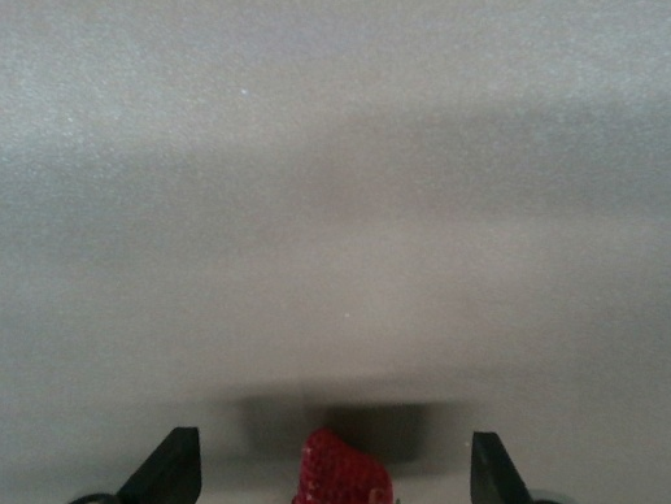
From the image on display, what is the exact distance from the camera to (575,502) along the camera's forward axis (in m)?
0.164

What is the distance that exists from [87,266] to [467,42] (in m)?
0.126

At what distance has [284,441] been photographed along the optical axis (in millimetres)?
163

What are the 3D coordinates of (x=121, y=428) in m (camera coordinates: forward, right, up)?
(0.166, -0.070, -0.058)

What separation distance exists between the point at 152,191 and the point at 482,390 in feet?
0.383

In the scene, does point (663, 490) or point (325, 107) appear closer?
point (325, 107)

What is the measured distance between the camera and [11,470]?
171mm

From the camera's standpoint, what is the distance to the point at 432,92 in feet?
0.452

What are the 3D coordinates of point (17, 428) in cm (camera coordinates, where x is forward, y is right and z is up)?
(16.8, -10.4, -5.8)

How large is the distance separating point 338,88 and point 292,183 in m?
0.029

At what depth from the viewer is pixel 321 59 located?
0.137 m

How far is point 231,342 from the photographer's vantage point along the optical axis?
157 millimetres

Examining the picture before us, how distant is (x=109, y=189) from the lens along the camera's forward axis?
0.148 meters

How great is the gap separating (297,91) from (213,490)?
13.2 centimetres

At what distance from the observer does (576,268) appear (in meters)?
0.146

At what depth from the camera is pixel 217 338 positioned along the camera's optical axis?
157 millimetres

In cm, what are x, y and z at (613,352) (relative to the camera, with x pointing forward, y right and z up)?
(15.1, 8.8, -3.2)

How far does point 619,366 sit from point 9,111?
0.195 metres

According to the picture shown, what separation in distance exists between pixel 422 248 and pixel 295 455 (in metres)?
0.080
